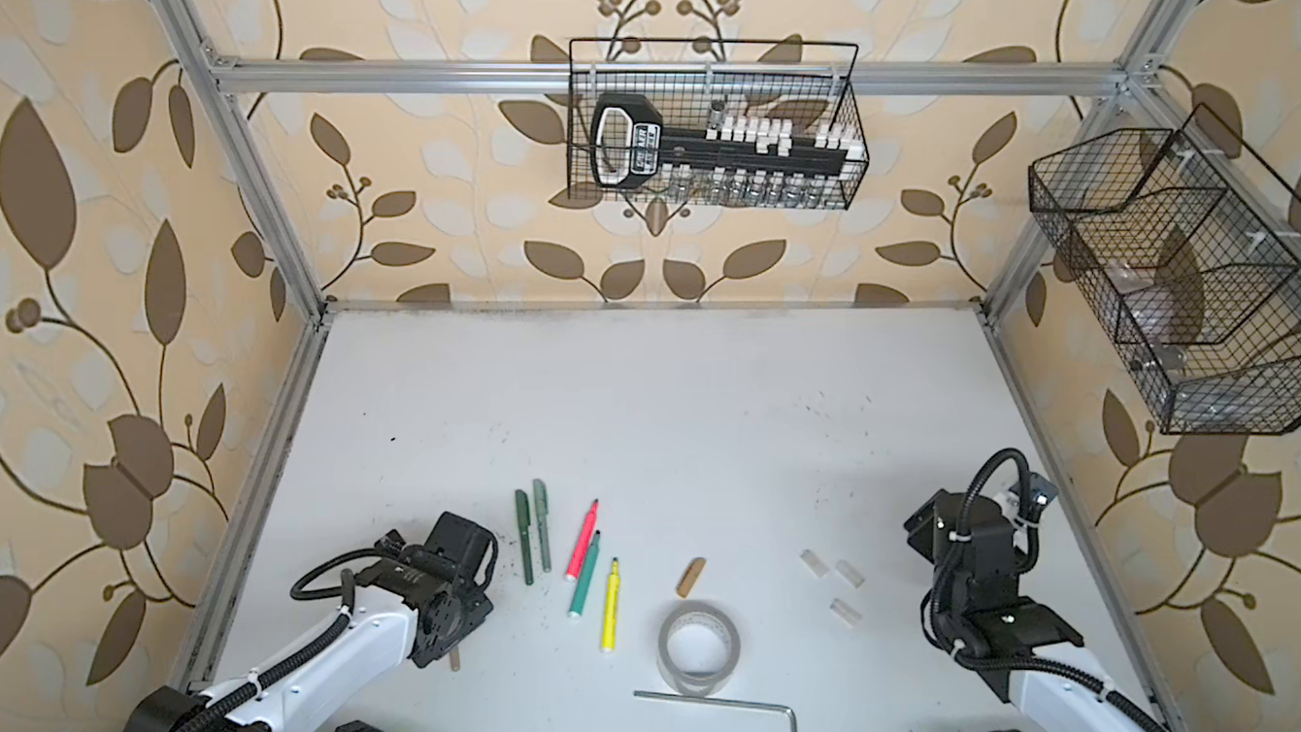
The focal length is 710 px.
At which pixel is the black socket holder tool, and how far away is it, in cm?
(631, 147), 85.2 cm
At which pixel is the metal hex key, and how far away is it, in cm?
(723, 702), 82.5 cm
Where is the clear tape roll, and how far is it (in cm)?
(700, 647), 86.3 cm
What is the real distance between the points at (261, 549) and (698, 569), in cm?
59.1
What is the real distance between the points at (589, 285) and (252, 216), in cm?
53.8
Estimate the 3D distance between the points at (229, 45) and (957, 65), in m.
0.94
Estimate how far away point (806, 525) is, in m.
0.94
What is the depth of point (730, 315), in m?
1.22
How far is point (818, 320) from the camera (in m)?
1.23
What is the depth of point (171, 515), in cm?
89.2
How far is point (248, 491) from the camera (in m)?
1.06
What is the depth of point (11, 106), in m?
0.66
